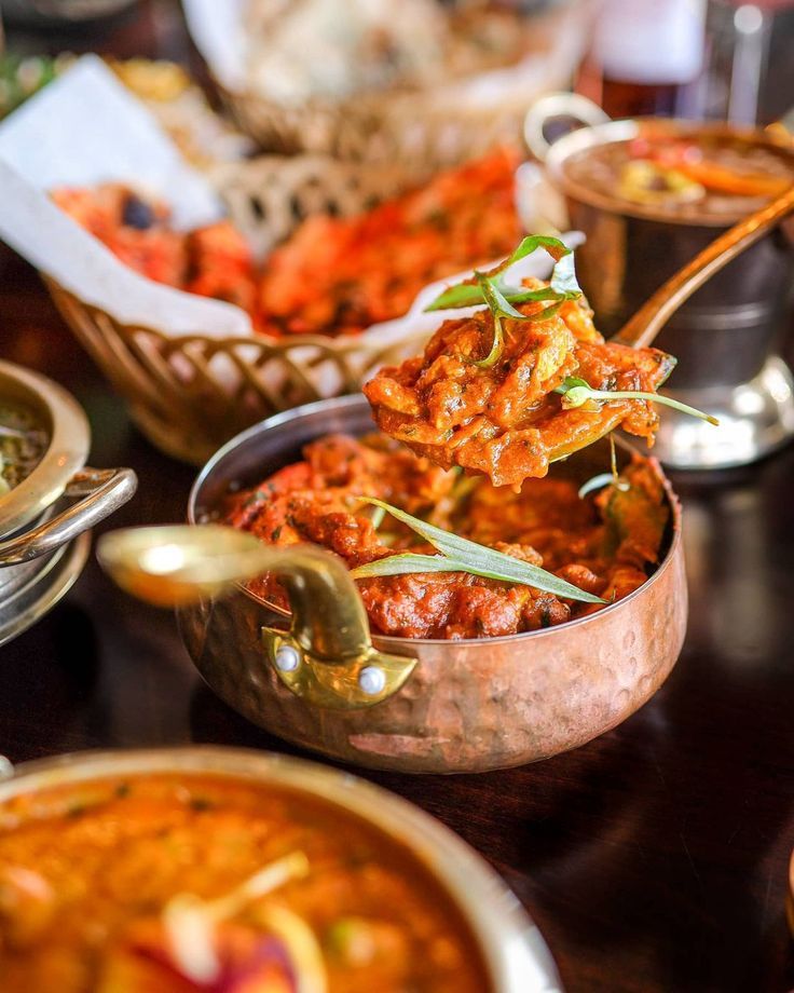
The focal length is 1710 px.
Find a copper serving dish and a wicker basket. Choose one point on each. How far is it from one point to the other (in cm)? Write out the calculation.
Copper serving dish: pixel (416, 672), depth ≈ 43.0 cm
Wicker basket: pixel (242, 366), depth ≈ 60.0 cm
Gap in the image plane ≈ 10.8 cm
Depth gap = 60.0 - 43.0 = 17.0 cm
Distance = √(gap in the image plane² + depth gap²) = √(10.8² + 17.0²) = 20.1 cm
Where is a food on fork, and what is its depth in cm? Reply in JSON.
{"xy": [519, 378], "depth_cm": 46.0}
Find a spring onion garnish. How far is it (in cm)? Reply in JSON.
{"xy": [463, 559], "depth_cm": 46.0}
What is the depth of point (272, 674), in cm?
44.7
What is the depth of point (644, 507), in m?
0.51
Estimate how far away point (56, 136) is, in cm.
75.7
